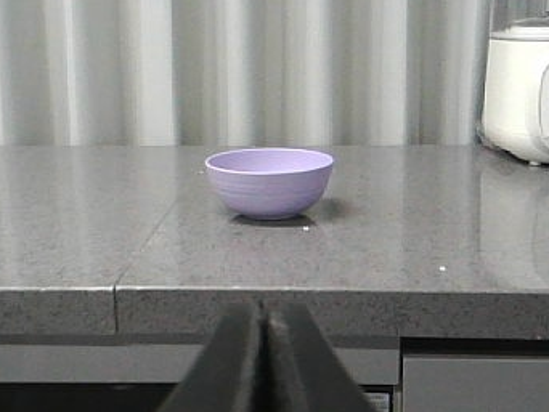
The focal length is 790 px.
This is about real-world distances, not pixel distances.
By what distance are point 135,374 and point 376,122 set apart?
703 mm

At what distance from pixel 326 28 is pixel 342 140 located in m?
0.18

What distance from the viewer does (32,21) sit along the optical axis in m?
1.25

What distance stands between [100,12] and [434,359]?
82.9cm

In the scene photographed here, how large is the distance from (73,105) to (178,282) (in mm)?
690

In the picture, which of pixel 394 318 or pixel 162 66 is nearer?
pixel 394 318

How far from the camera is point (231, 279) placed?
641 millimetres

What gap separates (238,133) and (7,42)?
0.39 m

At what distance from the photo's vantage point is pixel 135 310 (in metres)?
0.63

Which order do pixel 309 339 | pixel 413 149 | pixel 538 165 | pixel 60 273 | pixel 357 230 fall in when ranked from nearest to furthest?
pixel 309 339 → pixel 60 273 → pixel 357 230 → pixel 538 165 → pixel 413 149

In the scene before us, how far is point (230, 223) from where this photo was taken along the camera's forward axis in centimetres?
79.5

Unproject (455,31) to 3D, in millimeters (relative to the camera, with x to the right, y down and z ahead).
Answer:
(276, -268, 1207)

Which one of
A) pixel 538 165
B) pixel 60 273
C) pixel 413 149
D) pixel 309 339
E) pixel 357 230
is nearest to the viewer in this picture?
pixel 309 339

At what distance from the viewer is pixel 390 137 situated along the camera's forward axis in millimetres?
1232

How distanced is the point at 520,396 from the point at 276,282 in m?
0.21

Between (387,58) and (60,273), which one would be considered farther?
(387,58)

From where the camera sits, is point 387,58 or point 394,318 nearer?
point 394,318

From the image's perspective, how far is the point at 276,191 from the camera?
2.500ft

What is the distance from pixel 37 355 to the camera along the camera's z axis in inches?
25.60

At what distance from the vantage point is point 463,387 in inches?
25.29

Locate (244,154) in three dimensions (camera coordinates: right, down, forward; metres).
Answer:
(-0.033, -0.057, 0.873)

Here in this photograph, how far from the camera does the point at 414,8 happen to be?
118.3cm

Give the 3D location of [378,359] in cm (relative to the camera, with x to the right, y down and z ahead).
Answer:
(8.2, 12.2, 64.2)
